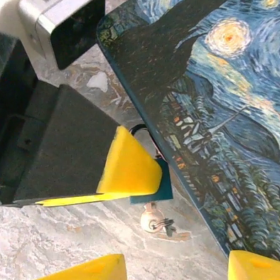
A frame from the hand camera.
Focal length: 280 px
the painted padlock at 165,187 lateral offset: 0.3 in to the left
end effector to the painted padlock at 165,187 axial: 2.7 in
